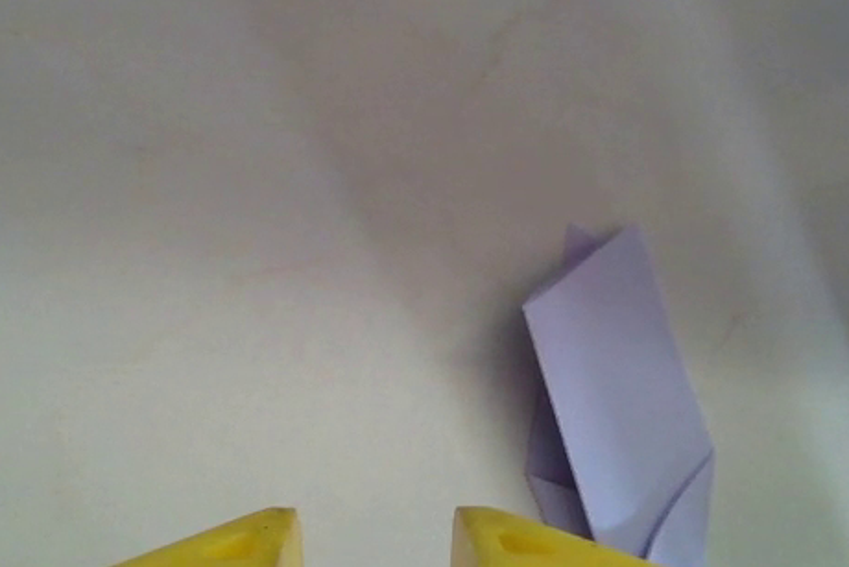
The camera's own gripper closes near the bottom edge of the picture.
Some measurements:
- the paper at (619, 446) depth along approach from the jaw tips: 15.0 centimetres
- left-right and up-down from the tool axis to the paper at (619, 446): 9.4 centimetres right, 10.5 centimetres down
